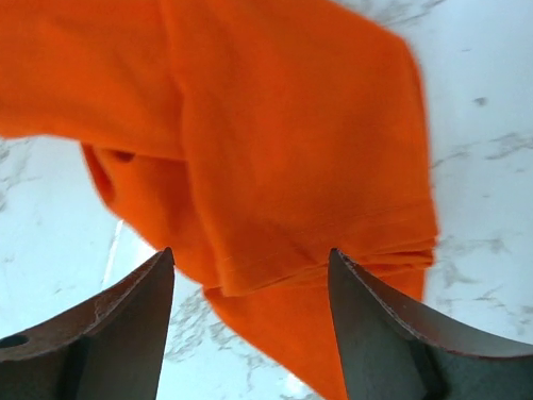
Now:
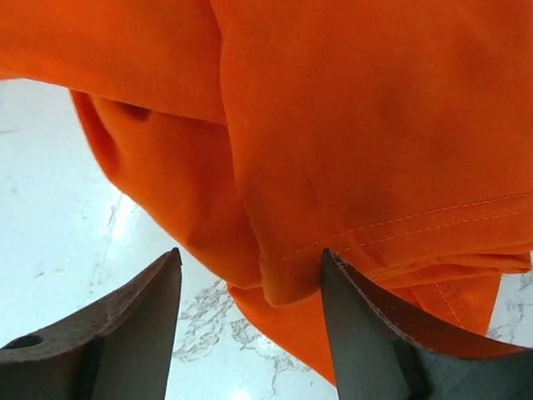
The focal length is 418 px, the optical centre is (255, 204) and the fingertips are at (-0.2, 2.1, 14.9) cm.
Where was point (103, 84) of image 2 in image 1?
[99, 136]
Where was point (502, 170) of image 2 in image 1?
[399, 184]
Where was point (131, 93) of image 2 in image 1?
[118, 141]
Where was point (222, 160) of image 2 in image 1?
[187, 188]
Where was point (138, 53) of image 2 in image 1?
[127, 116]
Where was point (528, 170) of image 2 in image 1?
[419, 183]
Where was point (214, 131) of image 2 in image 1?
[180, 168]
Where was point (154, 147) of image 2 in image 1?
[138, 181]
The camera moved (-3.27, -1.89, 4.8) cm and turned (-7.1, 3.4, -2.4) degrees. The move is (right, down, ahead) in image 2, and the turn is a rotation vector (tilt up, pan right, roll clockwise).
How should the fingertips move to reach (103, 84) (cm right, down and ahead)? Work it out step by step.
Same point in image 1: (99, 136)
Lens distortion: small
With the camera's turn undone = (99, 136) rotated by (7.1, -3.4, 2.4) degrees = (69, 72)
Disparity in x = 69 - 103 = -34 px
Pixels from centre = 69 - 255 = -186 px
Depth = (focal length * move right - pixels from centre * move ahead) / disparity = (418 * (-3.27) - (-186) * 4.8) / (-34) = (-1366.86 - (-892.8)) / (-34) = -474.06 / (-34) = 13.9 cm
Right of the camera = (x - centre x) * depth / focal length = (103 - 255) * 13.9 / 418 = -5.1 cm
Down from the camera = (y - centre y) * depth / focal length = (84 - 204) * 13.9 / 418 = -4.0 cm
Offset = (right, down, depth) - fingertips = (-5.1, -4.0, 13.9) - (-0.2, 2.1, 14.9) = (-4.9, -6.1, -1.0) cm
Would the fingertips close on that exact spot? no
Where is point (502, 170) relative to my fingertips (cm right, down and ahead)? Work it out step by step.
Same point in image 1: (399, 184)
Lens distortion: small
With the camera's turn undone = (399, 184) rotated by (7.1, -3.4, 2.4) degrees = (375, 138)
Disparity in x = 375 - 502 = -127 px
Pixels from centre = 375 - 255 = 120 px
Depth = (focal length * move right - pixels from centre * move ahead) / disparity = (418 * (-3.27) - 120 * 4.8) / (-127) = (-1366.86 - 576) / (-127) = -1942.86 / (-127) = 15.3 cm
Right of the camera = (x - centre x) * depth / focal length = (502 - 255) * 15.3 / 418 = 9.0 cm
Down from the camera = (y - centre y) * depth / focal length = (170 - 204) * 15.3 / 418 = -1.2 cm
Offset = (right, down, depth) - fingertips = (9.0, -1.2, 15.3) - (-0.2, 2.1, 14.9) = (9.2, -3.3, 0.4) cm
Would the fingertips close on that exact spot? no
